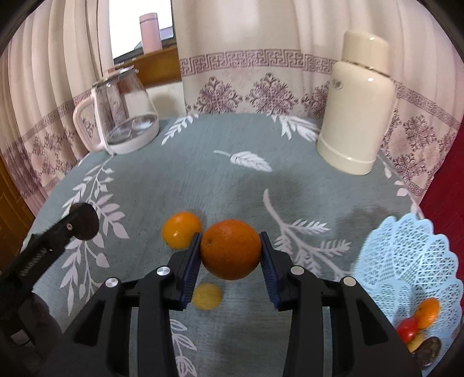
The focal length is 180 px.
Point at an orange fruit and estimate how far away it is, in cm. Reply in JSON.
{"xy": [231, 245], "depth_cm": 9.7}
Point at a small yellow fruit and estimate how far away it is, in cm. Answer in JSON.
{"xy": [206, 295], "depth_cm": 13.5}
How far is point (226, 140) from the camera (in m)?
0.340
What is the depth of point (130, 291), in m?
0.063
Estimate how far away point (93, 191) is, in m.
0.265
